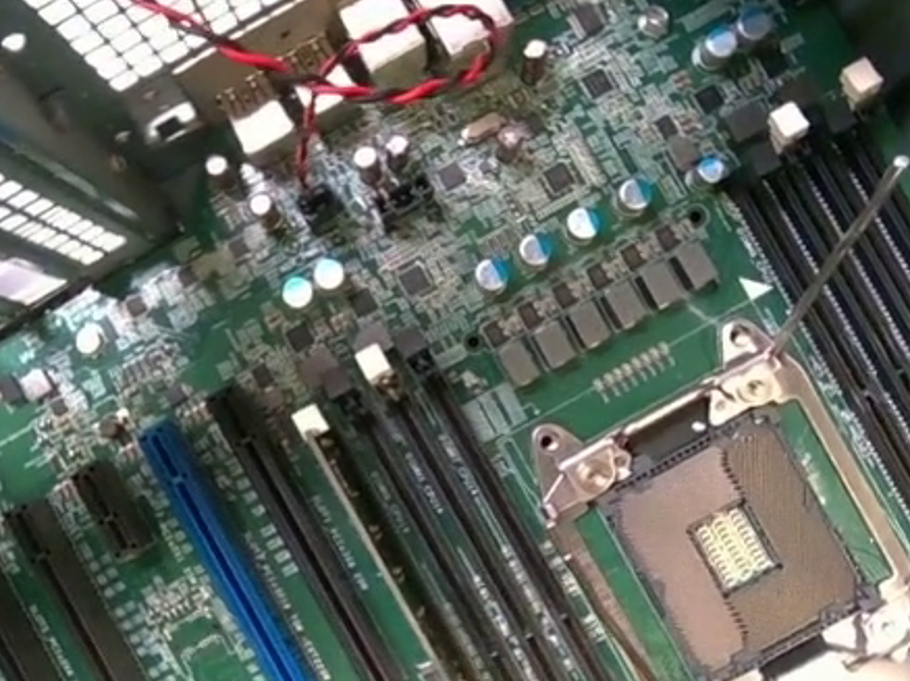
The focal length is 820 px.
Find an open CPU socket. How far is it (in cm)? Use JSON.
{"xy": [740, 551], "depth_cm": 21.2}
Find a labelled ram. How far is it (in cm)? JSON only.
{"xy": [370, 555], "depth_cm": 21.6}
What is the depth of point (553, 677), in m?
0.210
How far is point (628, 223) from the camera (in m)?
0.214
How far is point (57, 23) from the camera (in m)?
0.148
